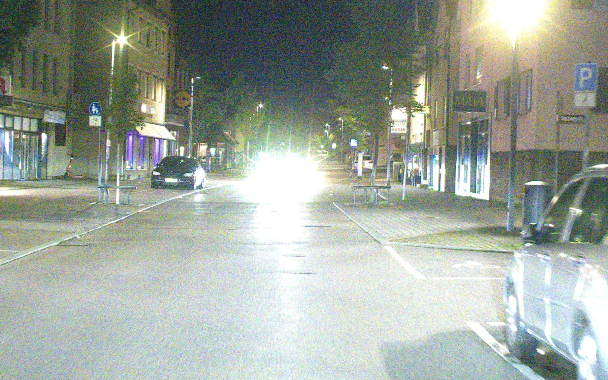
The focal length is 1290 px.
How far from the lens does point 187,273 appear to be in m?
17.5

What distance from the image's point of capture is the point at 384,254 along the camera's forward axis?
70.3 ft

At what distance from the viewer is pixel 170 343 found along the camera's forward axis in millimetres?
10807

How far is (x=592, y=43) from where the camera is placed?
1435 inches

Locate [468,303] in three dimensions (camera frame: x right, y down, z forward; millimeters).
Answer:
(1814, 1243, 14259)

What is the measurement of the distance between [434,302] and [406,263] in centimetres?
562

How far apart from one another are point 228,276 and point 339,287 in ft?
6.37

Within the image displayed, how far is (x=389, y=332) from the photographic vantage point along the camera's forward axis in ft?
38.9

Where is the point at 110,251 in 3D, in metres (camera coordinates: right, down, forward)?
(-3.22, 1.02, 21.48)

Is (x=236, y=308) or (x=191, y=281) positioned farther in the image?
(x=191, y=281)

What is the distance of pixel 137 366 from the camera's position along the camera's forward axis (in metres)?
9.61

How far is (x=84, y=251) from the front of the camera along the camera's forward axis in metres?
21.4

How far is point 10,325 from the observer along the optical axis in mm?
11854

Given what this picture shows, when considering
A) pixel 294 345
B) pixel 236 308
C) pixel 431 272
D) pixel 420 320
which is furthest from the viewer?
pixel 431 272

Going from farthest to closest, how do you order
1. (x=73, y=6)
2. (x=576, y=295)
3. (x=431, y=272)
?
(x=73, y=6), (x=431, y=272), (x=576, y=295)

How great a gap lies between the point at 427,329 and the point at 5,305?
14.9 ft

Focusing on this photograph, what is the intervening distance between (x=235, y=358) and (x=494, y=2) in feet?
132

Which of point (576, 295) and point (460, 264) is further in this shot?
point (460, 264)

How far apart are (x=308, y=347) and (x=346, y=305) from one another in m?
3.14

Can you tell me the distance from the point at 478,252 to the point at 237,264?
4.62 m

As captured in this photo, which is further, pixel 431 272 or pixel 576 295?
pixel 431 272

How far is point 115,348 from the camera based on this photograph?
1041 centimetres

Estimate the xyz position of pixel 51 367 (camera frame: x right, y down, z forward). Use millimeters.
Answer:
(-1847, 1289, 9454)
